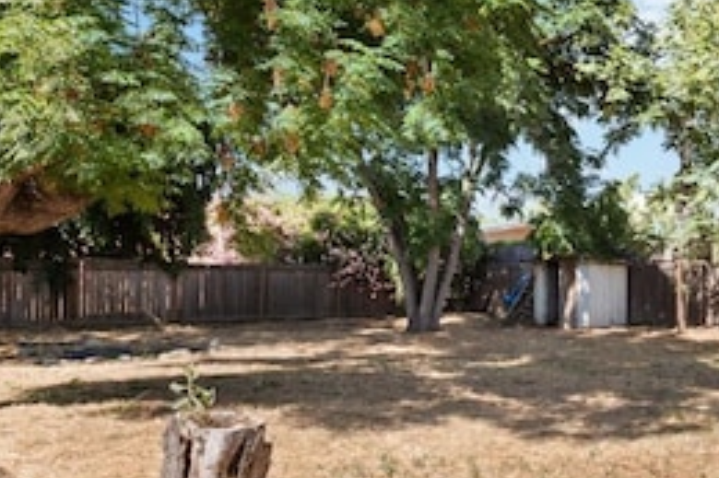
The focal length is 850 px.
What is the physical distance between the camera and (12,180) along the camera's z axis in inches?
298

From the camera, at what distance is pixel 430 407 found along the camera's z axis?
873 cm

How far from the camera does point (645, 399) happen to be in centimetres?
899

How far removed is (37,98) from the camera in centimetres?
622

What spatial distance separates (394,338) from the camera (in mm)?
17241

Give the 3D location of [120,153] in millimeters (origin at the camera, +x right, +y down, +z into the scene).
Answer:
(-1652, -607, 6551)

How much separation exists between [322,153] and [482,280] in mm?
17992

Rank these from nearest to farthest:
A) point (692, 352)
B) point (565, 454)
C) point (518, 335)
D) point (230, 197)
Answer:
point (565, 454) → point (230, 197) → point (692, 352) → point (518, 335)

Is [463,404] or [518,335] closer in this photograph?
[463,404]

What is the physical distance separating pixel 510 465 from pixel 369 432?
5.35 ft

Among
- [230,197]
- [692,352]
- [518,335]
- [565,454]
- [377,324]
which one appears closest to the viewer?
[565,454]

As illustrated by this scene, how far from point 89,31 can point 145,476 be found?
10.1ft

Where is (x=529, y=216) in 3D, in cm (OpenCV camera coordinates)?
(424, -54, 2042)

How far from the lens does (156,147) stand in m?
6.71

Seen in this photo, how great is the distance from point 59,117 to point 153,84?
29.7 inches

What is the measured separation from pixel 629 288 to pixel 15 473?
1750 centimetres

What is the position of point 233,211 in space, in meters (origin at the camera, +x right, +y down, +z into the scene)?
(-0.96, -0.22, 7.20)

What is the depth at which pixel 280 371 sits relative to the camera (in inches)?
465

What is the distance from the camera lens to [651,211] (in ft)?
64.9

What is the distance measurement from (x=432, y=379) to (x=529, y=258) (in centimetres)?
1324

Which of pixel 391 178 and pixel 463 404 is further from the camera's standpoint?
pixel 391 178

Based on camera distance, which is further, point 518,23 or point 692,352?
point 692,352

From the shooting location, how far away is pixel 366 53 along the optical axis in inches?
272
